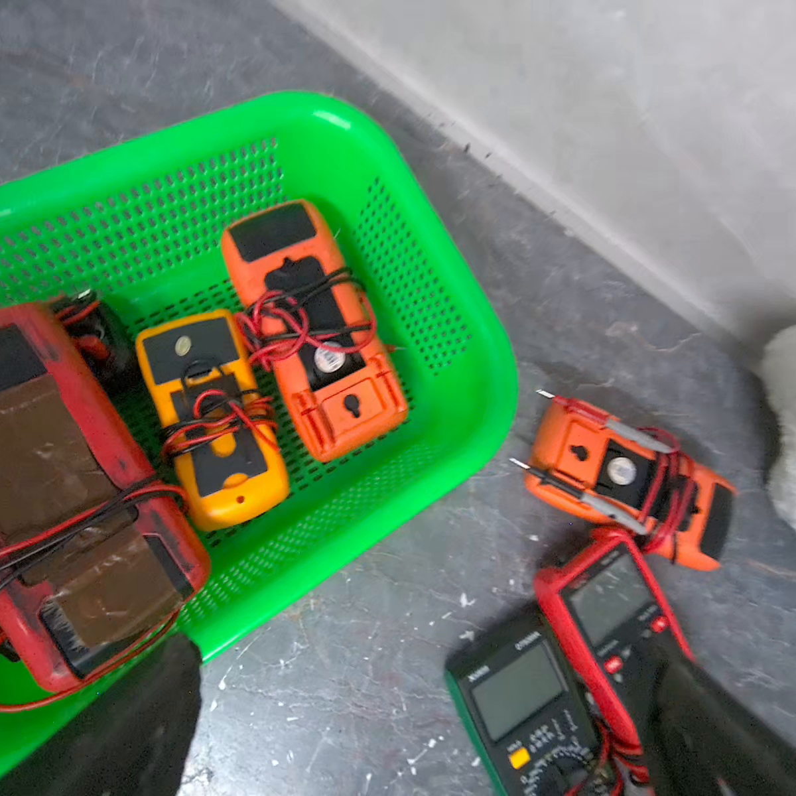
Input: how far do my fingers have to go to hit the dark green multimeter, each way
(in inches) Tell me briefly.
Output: Shift 2.4 in to the right, 8.8 in down and 5.5 in forward.
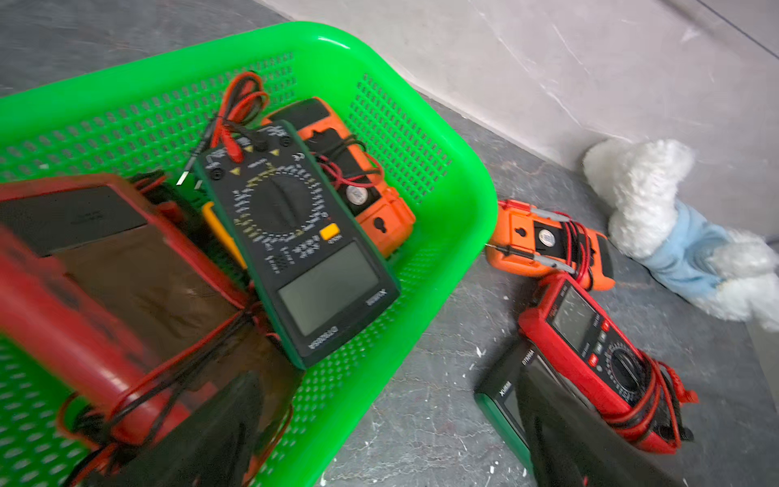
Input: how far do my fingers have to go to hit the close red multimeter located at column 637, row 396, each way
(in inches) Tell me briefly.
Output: Shift 9.7 in to the right, 6.7 in down and 4.3 in forward.
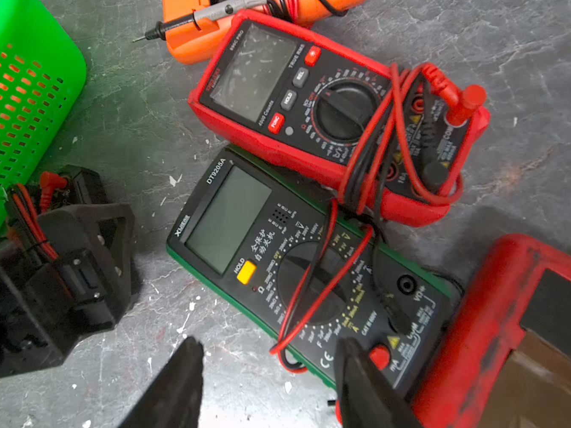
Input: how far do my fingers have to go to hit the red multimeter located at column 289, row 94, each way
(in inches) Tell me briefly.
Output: Shift 0.3 in to the right, 2.2 in up and 4.6 in forward.
